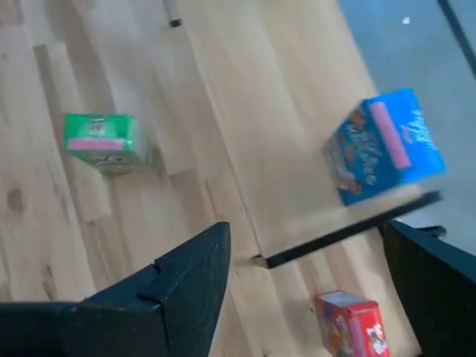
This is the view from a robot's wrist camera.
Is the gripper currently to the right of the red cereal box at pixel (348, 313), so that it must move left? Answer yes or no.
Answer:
No.
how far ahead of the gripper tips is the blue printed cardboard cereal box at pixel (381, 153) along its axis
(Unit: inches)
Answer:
5.4 inches in the pointing direction.
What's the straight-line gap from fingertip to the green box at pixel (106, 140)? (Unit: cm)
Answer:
Something like 31.2 centimeters.
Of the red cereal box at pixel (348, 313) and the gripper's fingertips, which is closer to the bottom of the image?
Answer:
The red cereal box at pixel (348, 313) is closer to the bottom edge than the gripper's fingertips.
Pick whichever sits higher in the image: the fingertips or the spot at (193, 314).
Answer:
In the image, the fingertips appear higher than the spot at (193, 314).
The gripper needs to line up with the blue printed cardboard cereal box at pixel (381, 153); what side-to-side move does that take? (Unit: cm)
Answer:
6.5 centimeters right, roughly.
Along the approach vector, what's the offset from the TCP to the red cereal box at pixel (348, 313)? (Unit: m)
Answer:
About 0.186 meters.
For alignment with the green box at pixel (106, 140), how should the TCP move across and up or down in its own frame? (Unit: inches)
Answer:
Shift 7.8 inches left and 1.0 inches down.
